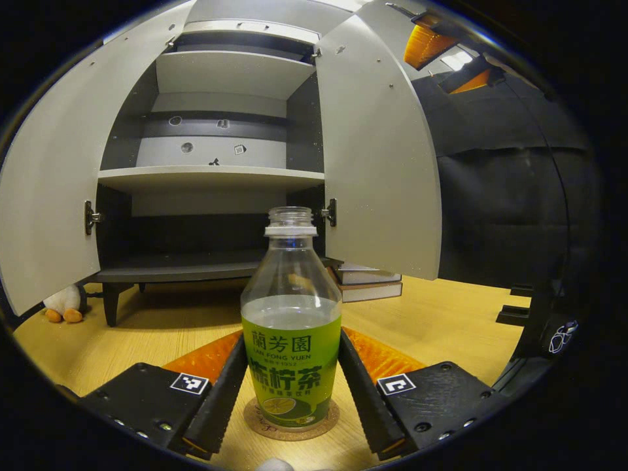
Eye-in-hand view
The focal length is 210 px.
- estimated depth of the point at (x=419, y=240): 0.250 m.
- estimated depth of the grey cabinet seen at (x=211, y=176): 0.331 m.
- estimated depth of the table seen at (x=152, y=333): 0.256 m.
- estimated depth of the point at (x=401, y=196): 0.272 m.
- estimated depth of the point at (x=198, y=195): 0.501 m.
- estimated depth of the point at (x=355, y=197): 0.354 m.
